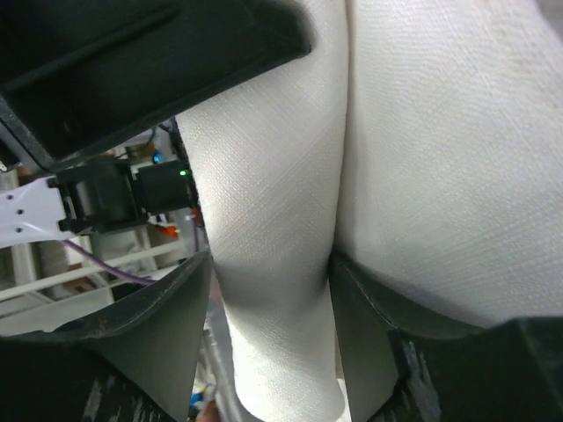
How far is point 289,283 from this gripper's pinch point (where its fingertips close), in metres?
0.02

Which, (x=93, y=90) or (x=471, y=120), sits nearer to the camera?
(x=471, y=120)

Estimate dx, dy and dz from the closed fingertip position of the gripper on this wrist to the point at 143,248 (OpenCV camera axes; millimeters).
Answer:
(-949, 222, 2199)

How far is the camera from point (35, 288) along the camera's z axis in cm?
230.1

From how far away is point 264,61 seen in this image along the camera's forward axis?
97mm

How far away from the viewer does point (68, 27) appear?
92 mm

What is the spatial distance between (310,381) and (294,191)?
3.48 inches

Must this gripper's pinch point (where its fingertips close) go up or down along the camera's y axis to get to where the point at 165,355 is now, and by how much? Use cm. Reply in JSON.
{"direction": "down", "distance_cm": 1.8}

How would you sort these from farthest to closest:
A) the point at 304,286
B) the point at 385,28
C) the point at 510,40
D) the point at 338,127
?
the point at 304,286 → the point at 338,127 → the point at 385,28 → the point at 510,40

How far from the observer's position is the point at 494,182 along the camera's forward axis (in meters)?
0.07

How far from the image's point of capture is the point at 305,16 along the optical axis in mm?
97

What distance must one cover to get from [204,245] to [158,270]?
2038 mm

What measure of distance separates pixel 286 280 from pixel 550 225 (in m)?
0.09

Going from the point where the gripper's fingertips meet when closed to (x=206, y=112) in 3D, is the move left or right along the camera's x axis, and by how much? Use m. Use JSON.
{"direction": "left", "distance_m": 0.018}

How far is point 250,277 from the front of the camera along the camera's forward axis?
5.11 inches

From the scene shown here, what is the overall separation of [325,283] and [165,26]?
10.6cm

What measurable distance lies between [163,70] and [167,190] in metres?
0.34

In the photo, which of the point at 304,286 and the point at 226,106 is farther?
the point at 304,286

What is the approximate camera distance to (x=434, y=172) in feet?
0.28

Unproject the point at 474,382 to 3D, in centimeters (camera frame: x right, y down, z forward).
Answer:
(2.4, 2.2, 4.3)

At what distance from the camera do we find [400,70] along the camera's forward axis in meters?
0.09

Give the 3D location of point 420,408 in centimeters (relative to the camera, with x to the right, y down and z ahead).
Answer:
(2.4, 3.4, 5.9)

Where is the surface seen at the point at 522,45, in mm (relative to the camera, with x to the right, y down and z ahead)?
(42, -30, 61)

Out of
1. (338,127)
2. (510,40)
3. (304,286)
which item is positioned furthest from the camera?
(304,286)

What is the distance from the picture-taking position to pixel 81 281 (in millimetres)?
2560

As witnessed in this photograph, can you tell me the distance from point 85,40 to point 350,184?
91mm

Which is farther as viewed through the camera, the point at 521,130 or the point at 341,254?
the point at 341,254
